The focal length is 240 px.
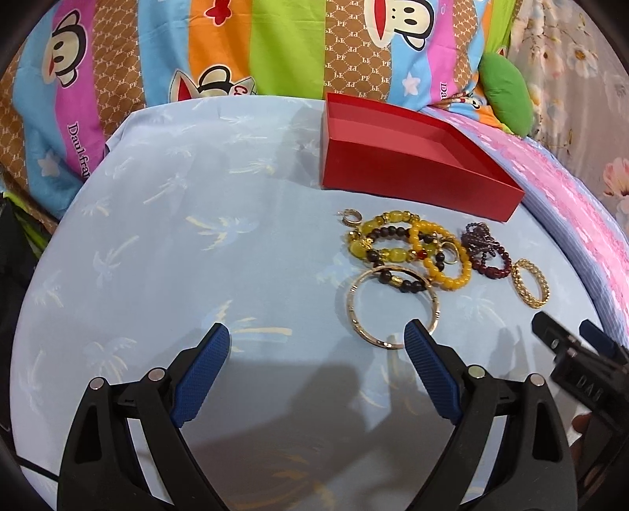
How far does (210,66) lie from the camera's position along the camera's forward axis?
316 millimetres

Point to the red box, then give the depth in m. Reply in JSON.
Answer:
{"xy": [413, 177], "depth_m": 0.203}

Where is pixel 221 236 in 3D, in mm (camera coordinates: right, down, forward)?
(-69, -14, 169)

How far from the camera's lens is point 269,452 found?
0.276ft

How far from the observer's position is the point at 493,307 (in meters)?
0.151

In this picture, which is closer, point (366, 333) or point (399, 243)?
point (366, 333)

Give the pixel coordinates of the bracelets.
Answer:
(409, 256)

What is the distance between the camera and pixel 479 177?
19.2cm

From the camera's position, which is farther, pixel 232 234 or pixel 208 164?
pixel 208 164

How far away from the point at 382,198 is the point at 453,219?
0.262ft

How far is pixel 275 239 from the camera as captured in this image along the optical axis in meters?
0.172

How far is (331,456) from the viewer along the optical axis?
8.5 cm

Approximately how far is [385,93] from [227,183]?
0.402 meters

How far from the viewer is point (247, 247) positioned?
0.165m

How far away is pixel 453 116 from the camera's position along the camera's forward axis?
466mm

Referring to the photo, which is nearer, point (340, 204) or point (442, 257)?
point (442, 257)

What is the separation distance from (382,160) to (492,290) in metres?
0.148

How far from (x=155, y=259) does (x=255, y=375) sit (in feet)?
0.356

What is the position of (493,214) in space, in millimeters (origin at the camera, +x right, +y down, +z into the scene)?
(210, -48, 226)
